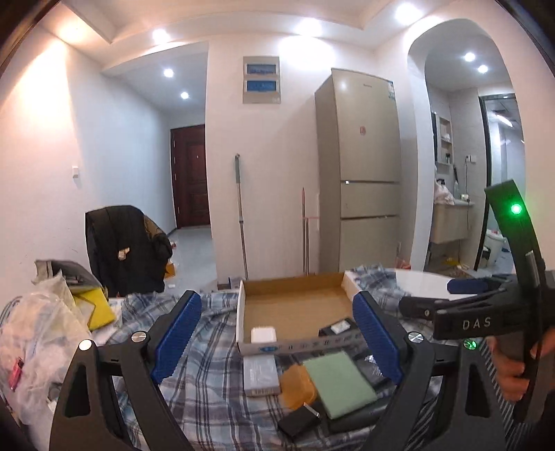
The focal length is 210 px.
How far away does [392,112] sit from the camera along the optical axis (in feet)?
4.00

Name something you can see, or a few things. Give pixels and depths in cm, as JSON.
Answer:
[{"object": "grey card box", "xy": [261, 375], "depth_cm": 24.5}, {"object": "tall beige fridge", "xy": [361, 173], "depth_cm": 132.1}]

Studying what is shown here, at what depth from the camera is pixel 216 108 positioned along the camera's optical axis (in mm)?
1517

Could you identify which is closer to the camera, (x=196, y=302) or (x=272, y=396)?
(x=196, y=302)

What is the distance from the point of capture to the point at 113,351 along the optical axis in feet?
0.18

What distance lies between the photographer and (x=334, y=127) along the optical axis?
4.239 ft

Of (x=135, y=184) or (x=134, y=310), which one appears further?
(x=135, y=184)

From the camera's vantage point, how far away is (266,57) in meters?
1.43

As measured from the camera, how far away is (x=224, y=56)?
1.37 m

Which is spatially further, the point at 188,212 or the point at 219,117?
the point at 188,212

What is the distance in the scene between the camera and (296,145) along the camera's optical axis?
1693 mm

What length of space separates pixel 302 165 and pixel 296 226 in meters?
0.53

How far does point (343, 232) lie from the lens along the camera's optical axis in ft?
4.66

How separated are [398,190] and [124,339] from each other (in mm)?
1705

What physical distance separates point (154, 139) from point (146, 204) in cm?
121.9

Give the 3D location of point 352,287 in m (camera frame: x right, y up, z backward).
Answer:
(0.161, -0.113, -0.430)

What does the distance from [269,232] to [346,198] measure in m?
0.75

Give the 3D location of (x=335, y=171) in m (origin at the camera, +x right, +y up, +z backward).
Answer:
(0.404, 0.435, -1.398)
